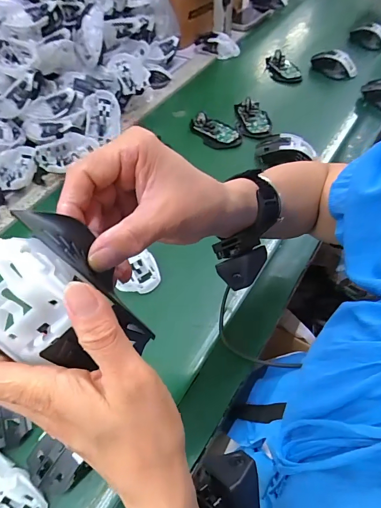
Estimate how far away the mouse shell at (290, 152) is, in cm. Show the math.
Endpoints: (254, 160), (313, 148)
Actual size ~ 11.1 cm
Size in the image = sqrt((313 - 254)**2 + (160 - 148)**2) = 60 px
Focal length ~ 340 px
Distance = focal length * actual size / size in the image = 340 * 11.1 / 60 = 62.9 cm
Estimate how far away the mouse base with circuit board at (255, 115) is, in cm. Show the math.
Endpoints: (243, 100), (262, 138)
Actual size ~ 8.7 cm
Size in the image = sqrt((262 - 243)**2 + (138 - 100)**2) = 42 px
Distance = focal length * actual size / size in the image = 340 * 8.7 / 42 = 70.4 cm
